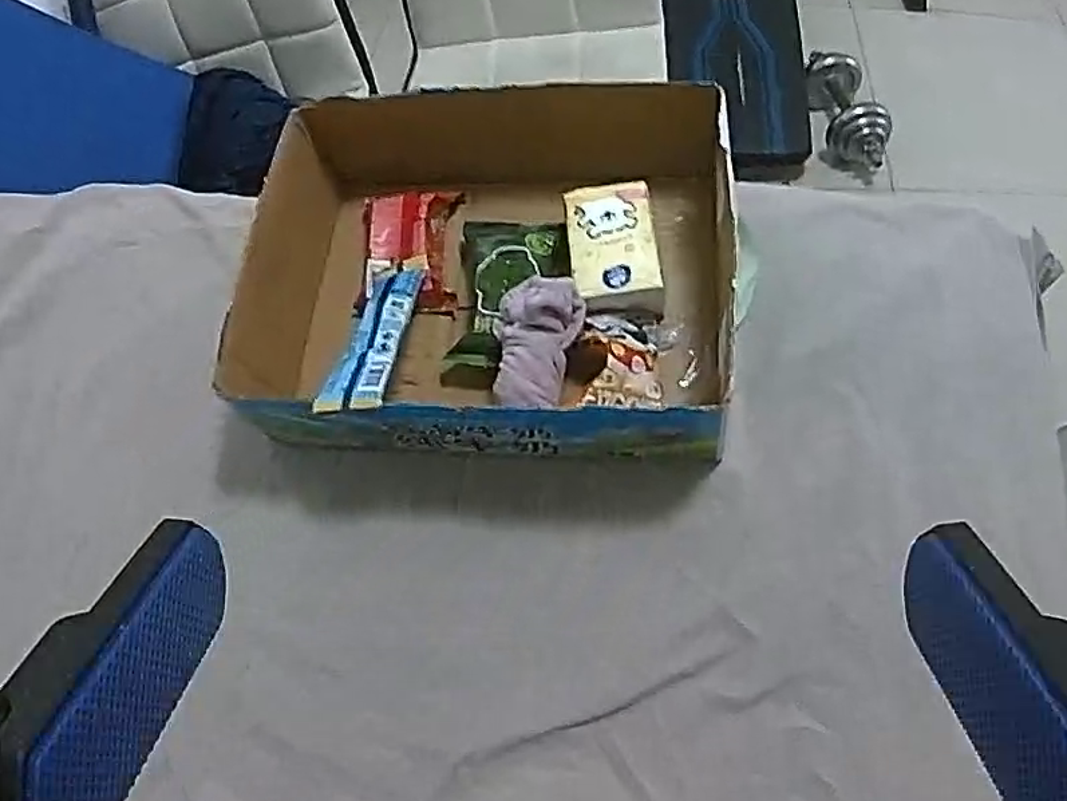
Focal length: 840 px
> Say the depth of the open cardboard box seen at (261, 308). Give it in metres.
I'd estimate 0.572 metres.
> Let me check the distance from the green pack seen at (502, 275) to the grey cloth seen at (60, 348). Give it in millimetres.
Looks like 430 millimetres.
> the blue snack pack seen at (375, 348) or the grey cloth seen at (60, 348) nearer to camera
The blue snack pack is nearer.
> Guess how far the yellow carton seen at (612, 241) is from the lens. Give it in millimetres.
The camera is 588 millimetres from the yellow carton seen at (612, 241).
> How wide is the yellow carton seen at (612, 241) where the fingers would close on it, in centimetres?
Just about 6.3 centimetres.
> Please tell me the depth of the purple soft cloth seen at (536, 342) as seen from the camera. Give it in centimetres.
The depth is 53.9 centimetres.
